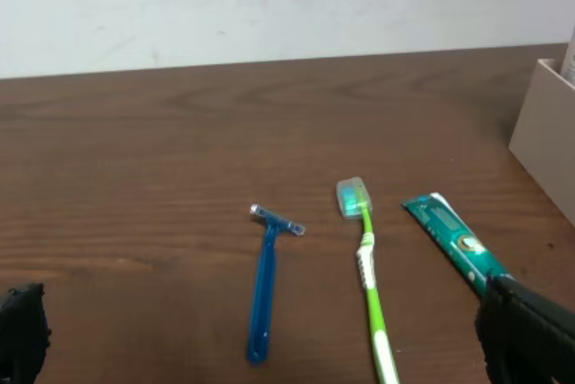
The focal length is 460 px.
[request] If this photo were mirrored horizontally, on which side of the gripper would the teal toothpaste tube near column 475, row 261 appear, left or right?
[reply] left
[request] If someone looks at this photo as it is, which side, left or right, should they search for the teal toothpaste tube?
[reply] right
